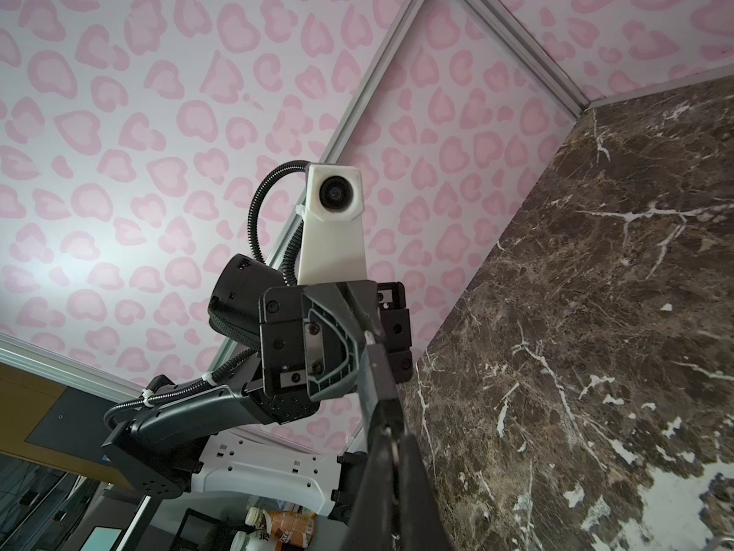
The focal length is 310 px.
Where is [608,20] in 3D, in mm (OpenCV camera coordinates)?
(377, -371, 449)

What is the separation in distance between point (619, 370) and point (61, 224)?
0.945 metres

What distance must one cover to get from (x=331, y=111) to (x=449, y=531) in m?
0.702

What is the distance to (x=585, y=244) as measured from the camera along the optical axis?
0.440 m

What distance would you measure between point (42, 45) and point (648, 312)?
38.49 inches

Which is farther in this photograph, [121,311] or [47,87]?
[121,311]

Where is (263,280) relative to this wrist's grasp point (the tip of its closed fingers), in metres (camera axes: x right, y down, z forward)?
(-0.097, -0.046, 0.186)

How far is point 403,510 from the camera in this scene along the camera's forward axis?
0.209 ft

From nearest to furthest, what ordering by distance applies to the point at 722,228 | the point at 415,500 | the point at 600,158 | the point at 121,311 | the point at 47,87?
the point at 415,500, the point at 722,228, the point at 600,158, the point at 47,87, the point at 121,311

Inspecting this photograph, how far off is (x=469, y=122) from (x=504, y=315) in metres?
0.394

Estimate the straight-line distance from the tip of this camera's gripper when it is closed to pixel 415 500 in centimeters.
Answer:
2.9

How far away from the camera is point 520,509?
1.148ft

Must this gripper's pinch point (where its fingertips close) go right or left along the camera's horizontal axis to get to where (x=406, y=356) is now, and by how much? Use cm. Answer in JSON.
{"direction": "right", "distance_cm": 2.1}

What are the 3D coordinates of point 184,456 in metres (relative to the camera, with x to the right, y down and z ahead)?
(-0.235, 0.221, 0.424)

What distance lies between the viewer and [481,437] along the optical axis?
17.76 inches

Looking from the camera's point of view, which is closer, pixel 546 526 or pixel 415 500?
pixel 415 500

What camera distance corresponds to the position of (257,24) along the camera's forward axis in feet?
1.903

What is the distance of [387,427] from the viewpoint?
0.093 metres

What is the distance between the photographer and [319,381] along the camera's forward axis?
17.8 centimetres

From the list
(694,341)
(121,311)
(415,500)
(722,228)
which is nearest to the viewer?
(415,500)

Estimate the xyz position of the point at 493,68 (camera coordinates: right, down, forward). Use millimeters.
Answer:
(265, -404, 621)

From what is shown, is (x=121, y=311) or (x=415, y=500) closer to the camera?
(x=415, y=500)

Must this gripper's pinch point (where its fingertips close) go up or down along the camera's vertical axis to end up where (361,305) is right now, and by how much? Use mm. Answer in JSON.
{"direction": "up", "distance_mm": 35}

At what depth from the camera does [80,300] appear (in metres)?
0.685

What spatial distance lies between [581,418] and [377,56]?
0.628 meters

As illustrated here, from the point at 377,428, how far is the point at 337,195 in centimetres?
14.3

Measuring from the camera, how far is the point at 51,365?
0.682m
